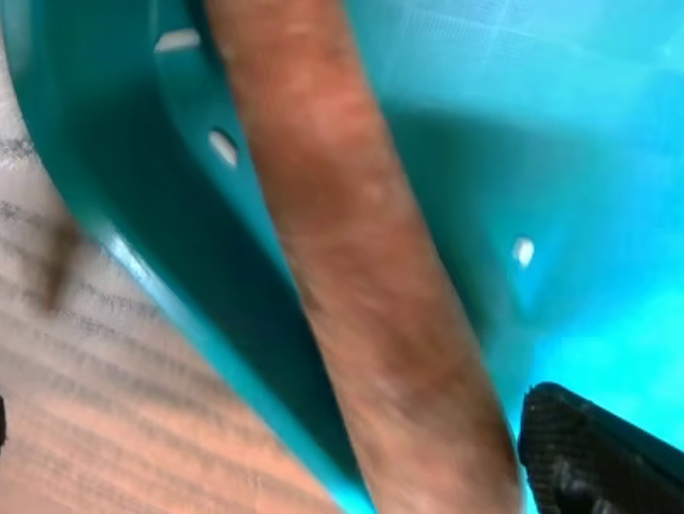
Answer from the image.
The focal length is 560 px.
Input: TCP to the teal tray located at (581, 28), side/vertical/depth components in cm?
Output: Looks like 4.8 centimeters to the right, 6.1 centimeters up and 1.4 centimeters forward.
